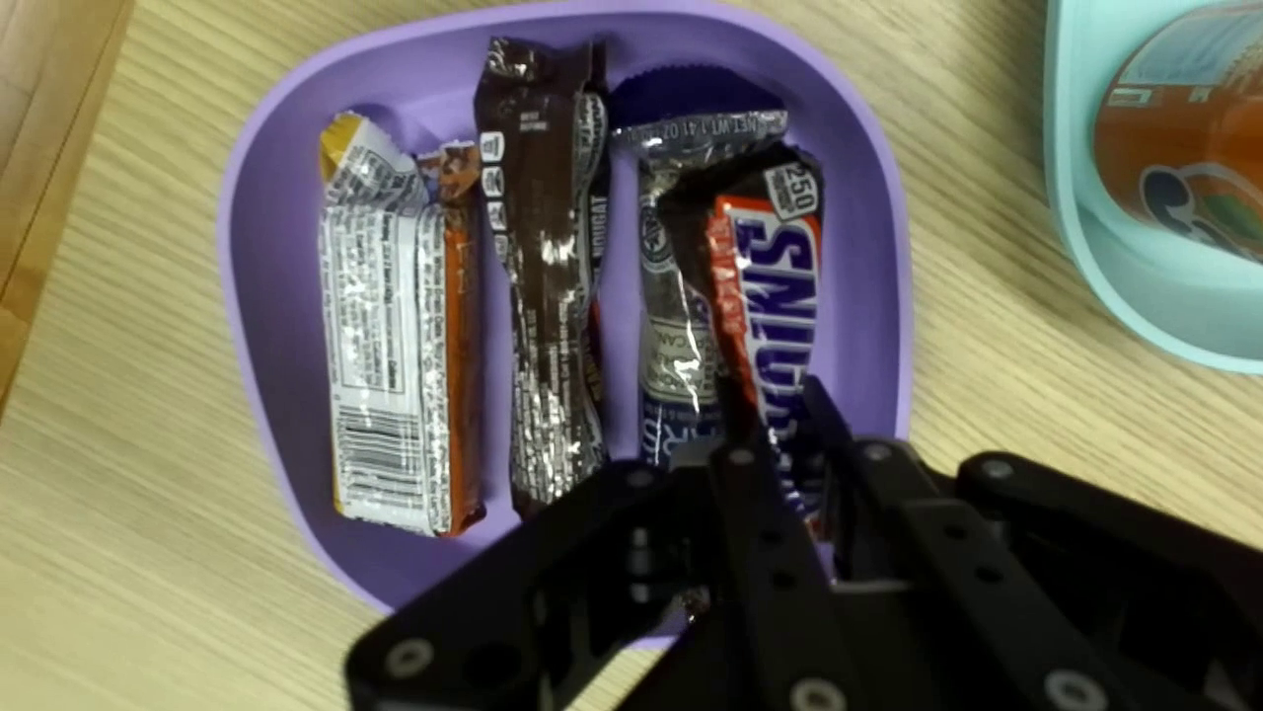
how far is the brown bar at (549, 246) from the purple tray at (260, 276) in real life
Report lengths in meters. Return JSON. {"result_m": 0.087}
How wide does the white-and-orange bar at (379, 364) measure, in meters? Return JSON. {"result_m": 0.042}
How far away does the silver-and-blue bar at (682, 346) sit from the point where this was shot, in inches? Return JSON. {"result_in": 7.7}
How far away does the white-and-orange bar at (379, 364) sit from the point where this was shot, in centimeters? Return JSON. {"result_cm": 20.2}
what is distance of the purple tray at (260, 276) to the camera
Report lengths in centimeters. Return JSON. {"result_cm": 20.4}
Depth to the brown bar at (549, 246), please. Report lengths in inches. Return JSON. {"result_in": 7.2}
